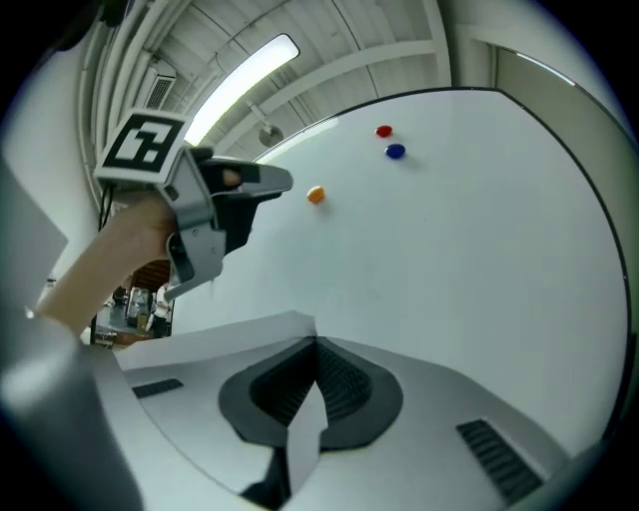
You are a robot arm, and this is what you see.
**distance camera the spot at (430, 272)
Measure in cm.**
12.9

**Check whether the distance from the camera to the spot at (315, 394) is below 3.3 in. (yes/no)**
no

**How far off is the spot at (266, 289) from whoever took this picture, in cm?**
22.5

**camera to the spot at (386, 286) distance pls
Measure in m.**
0.146

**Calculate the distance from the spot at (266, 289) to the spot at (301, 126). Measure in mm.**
1707

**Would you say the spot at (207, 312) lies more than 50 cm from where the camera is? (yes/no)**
no

